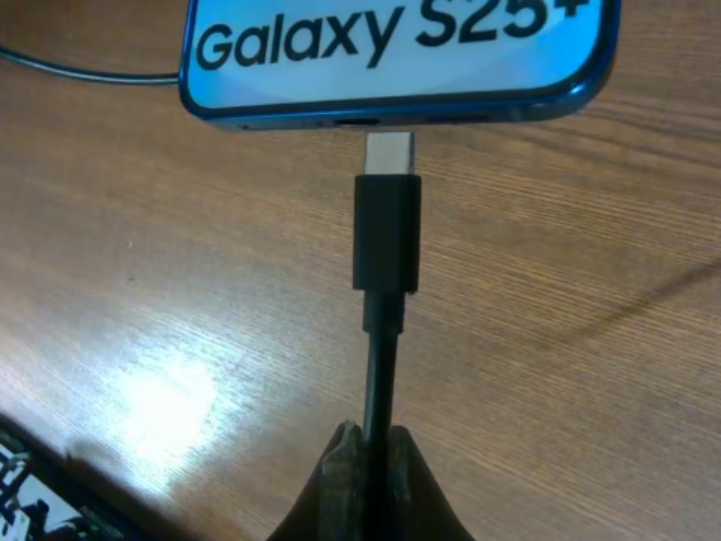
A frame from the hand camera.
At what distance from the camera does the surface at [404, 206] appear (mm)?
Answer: Approximately 87 millimeters.
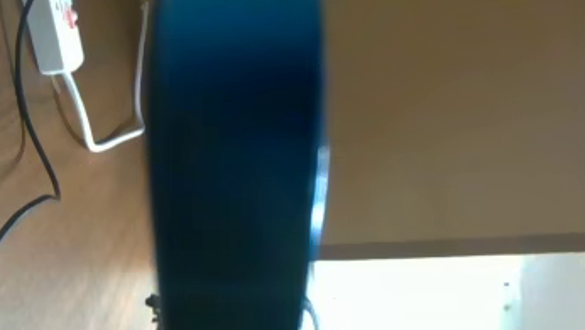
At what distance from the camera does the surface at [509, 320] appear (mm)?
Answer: Approximately 2796 millimeters.
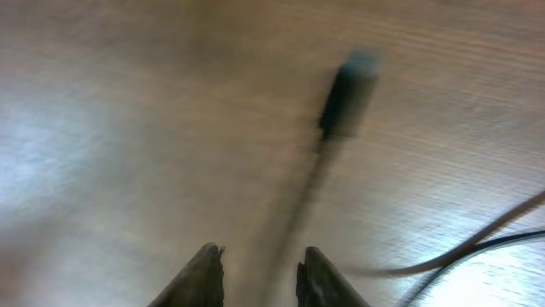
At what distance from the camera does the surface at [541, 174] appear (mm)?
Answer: Approximately 157 millimeters.
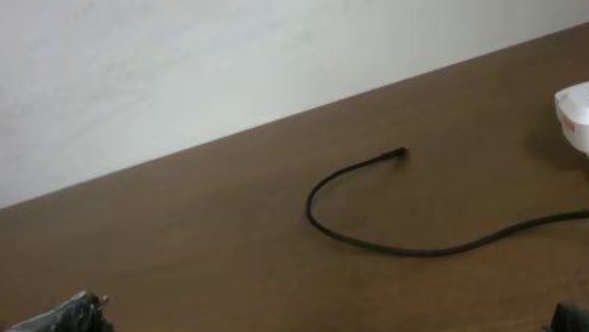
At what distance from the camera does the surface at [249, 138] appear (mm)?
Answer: Approximately 638 millimeters.
